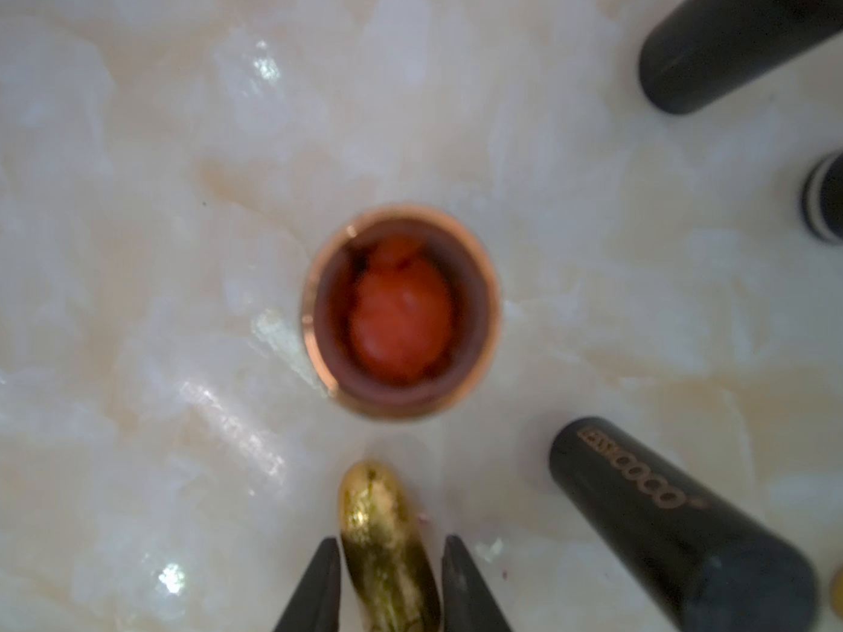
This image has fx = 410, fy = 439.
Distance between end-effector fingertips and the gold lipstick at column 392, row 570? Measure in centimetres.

It measures 0.9 cm.

